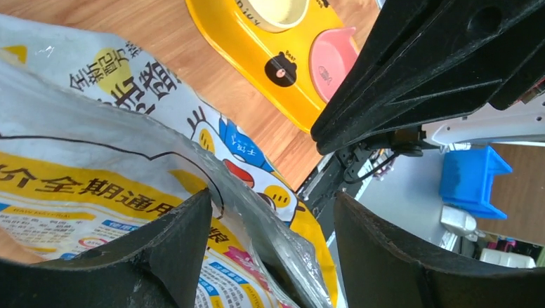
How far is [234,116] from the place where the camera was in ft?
1.430

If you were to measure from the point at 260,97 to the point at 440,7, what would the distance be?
0.373 m

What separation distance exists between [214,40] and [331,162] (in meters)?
0.293

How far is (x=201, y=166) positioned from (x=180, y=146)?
0.013 metres

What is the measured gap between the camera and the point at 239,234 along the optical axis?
172 mm

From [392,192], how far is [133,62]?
0.640m

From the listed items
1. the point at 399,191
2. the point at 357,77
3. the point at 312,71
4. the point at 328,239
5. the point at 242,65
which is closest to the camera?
the point at 357,77

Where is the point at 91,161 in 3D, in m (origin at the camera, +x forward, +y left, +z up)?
(0.125, 0.074, -0.003)

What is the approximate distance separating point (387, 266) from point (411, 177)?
734 mm

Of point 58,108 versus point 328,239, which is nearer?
point 58,108

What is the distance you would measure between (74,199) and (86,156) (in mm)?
41

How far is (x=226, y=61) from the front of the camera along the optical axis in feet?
1.407

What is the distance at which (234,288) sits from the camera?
22.7 cm

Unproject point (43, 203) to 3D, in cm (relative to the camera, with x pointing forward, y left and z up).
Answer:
(14.2, 10.8, -2.4)

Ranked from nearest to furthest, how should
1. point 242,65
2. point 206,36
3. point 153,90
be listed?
point 153,90
point 206,36
point 242,65

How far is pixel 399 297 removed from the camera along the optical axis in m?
0.070

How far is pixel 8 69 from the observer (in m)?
0.086

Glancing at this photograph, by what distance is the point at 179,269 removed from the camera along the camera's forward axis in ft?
0.320

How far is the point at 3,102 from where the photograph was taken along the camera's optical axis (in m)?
0.093

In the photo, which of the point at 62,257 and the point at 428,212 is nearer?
the point at 62,257

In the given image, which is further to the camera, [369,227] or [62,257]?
[62,257]

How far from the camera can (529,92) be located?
12.9 cm

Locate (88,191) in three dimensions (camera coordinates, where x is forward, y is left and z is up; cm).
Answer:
(14.4, 8.8, -1.8)
